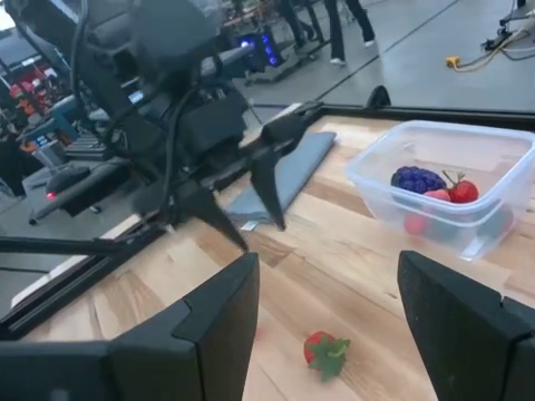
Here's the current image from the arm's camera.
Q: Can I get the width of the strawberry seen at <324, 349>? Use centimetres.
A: 3.6 cm
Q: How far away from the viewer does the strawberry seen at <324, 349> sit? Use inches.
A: 12.5 in
